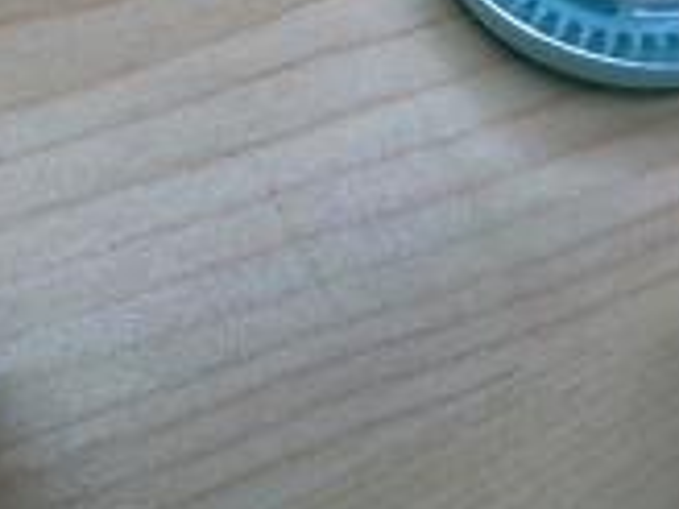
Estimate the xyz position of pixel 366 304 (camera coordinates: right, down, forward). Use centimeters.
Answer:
(0.3, 0.6, 10.2)

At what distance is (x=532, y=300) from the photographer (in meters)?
0.10

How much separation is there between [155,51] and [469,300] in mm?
51

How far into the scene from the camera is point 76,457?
9.2 cm

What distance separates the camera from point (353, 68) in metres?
0.12

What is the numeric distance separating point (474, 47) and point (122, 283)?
54mm

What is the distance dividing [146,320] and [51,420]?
0.049 ft

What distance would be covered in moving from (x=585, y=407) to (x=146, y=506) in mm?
48

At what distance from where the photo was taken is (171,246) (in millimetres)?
104

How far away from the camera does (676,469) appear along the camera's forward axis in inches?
3.76

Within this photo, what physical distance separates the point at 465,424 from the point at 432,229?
24 mm

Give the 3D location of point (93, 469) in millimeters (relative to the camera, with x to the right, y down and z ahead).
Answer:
(-26, 23, 92)

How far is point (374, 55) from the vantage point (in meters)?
0.12

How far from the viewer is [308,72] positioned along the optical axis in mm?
116

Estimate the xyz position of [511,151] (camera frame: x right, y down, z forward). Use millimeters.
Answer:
(21, -12, 112)

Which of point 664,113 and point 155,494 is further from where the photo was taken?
point 664,113

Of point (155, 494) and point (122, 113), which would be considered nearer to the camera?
point (155, 494)

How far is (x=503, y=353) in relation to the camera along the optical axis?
0.329ft

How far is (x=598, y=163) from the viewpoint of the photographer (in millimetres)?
112

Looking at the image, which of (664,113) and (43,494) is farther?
(664,113)

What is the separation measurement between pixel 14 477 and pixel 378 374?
40 mm
